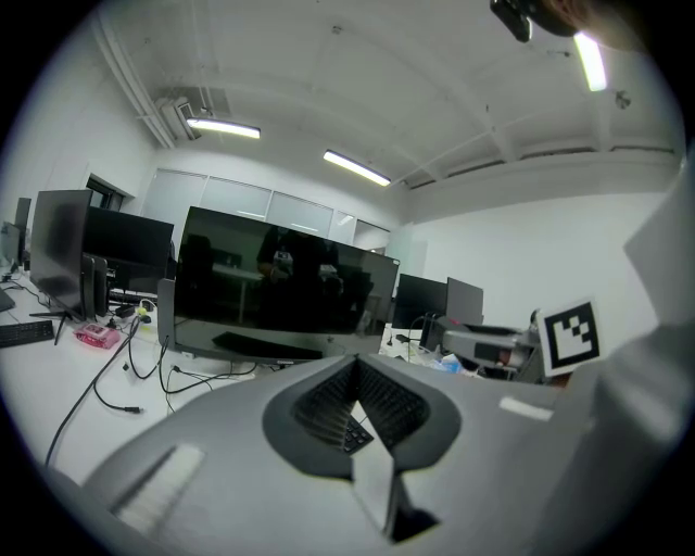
- Find out if pixel <257, 192> is farther than 17 feet from the camera
A) Yes B) No
- B
- Judging from the image, how far is pixel <443, 217> from pixel <257, 192>?
A) 11.0 feet B) 5.4 feet
- A
- Please report the distance between the lens and pixel <218, 353>.
A) 0.5 feet B) 1.1 feet C) 0.7 feet
- B
- How much more depth does pixel <443, 217> have than pixel <361, 326>?
A) 3.5 feet B) 15.5 feet C) 7.3 feet
- C
- What depth does the camera see pixel <465, 249> at?
A) 10.7 feet B) 7.5 feet
- B
- Would you say pixel <432, 222> sits under 7.3 feet away from the camera?
A) No B) Yes
- A
- How far back from the lens is pixel <367, 164>?
A) 17.6 feet B) 33.3 feet C) 62.9 feet D) 9.3 feet
- D
- Find the real distance, not the image one, between pixel <367, 164> and pixel <465, 249>.
A) 3.8 feet B) 7.8 feet
- B
